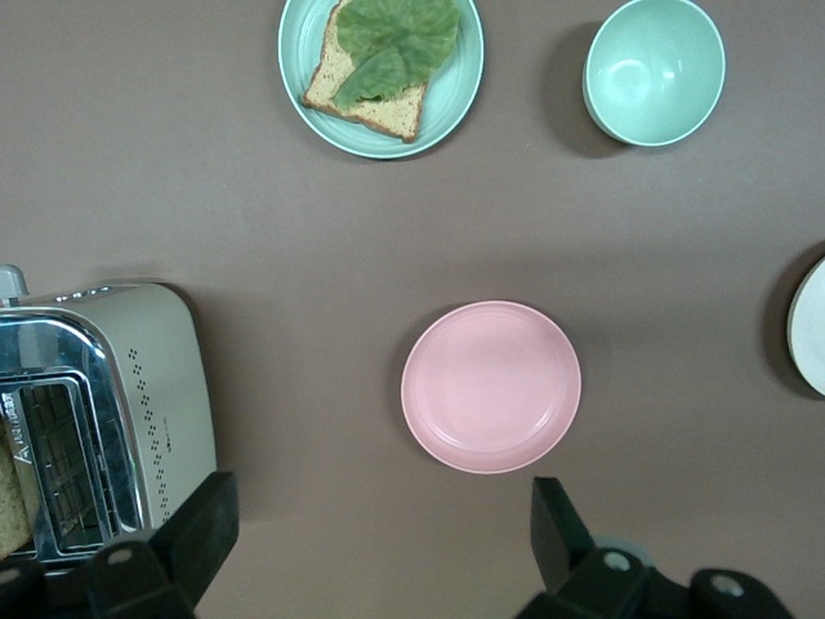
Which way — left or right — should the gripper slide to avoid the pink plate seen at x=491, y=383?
left
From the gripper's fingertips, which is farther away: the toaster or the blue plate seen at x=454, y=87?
blue plate
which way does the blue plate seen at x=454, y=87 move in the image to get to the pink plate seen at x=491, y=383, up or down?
down
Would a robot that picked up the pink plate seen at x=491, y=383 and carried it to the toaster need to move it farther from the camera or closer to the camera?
closer
